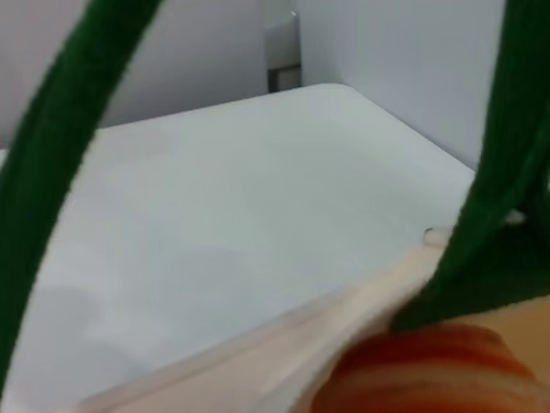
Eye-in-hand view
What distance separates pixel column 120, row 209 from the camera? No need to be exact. 23 in.
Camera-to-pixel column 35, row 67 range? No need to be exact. 29 in.
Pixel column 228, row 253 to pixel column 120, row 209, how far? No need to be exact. 4 in.
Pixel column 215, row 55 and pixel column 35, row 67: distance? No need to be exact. 8 in.
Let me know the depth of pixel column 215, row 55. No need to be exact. 33 in.
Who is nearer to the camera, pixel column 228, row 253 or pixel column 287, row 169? Pixel column 228, row 253.
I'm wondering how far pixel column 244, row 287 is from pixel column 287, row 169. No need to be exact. 7 in.
